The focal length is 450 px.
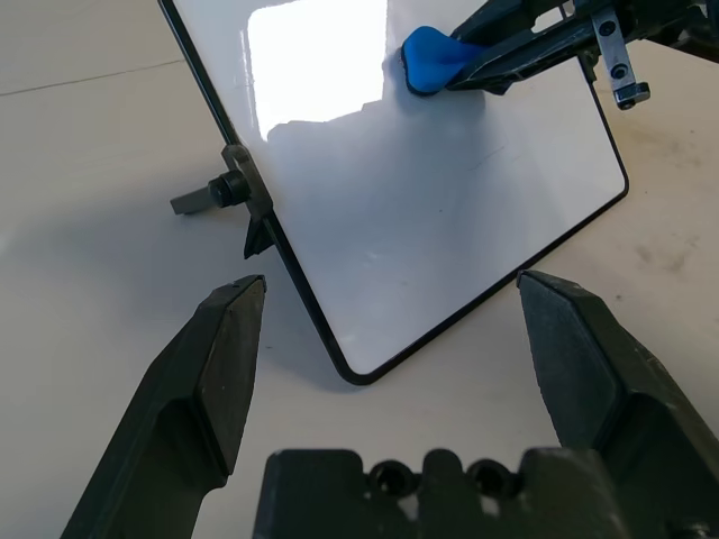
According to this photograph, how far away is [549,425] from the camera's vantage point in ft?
0.394

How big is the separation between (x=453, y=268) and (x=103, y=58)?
0.833 ft

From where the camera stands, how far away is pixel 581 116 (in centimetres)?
18.3

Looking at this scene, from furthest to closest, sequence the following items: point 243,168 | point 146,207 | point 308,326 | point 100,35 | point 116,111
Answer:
1. point 100,35
2. point 116,111
3. point 146,207
4. point 308,326
5. point 243,168

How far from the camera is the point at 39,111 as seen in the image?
0.213 meters

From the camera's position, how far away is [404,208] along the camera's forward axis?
0.132 metres

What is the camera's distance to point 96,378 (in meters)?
0.118

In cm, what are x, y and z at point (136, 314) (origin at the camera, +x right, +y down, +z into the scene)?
(-6.7, 1.2, 13.3)

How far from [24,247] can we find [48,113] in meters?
0.099

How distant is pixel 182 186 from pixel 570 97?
160 mm

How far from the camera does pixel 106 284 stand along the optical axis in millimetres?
140

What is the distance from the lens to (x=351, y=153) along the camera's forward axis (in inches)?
4.91

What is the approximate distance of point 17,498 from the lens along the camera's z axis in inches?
3.88

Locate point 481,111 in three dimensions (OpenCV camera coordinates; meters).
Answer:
(0.042, -0.056, 0.153)

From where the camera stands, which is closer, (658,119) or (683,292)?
(683,292)

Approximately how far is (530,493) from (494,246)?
0.109 metres

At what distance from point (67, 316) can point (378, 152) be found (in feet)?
0.338

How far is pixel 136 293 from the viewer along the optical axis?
0.138 metres

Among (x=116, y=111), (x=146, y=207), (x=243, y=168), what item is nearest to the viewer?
(x=243, y=168)

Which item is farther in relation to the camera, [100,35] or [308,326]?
[100,35]

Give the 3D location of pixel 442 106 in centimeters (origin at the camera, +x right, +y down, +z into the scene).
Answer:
(2.7, -5.4, 14.4)

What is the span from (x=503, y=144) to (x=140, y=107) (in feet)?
0.575

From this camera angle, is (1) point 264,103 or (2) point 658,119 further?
(2) point 658,119
